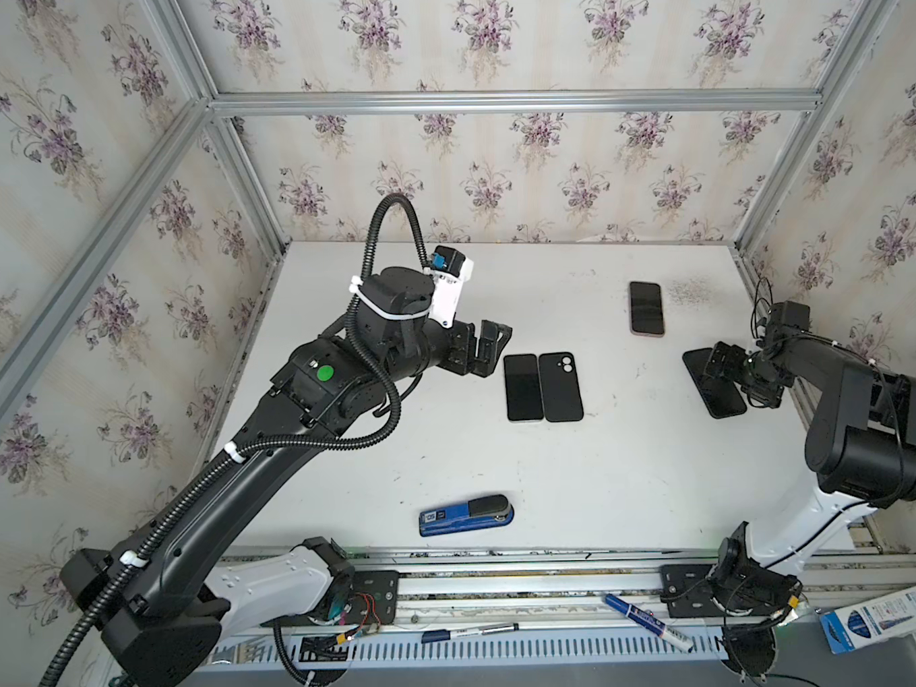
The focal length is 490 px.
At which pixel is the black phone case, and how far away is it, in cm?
(562, 390), 97.9 cm
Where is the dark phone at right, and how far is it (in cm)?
(644, 297), 114.0 cm
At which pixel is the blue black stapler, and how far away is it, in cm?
(482, 512), 77.9 cm
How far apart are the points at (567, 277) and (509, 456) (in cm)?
46.9
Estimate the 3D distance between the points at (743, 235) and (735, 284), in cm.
16.1
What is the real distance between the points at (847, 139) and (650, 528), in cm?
81.5
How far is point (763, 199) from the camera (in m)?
1.181
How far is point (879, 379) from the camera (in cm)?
53.6
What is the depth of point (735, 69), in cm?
97.1
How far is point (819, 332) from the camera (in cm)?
104.4
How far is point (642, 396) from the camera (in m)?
0.977
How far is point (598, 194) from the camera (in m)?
1.202
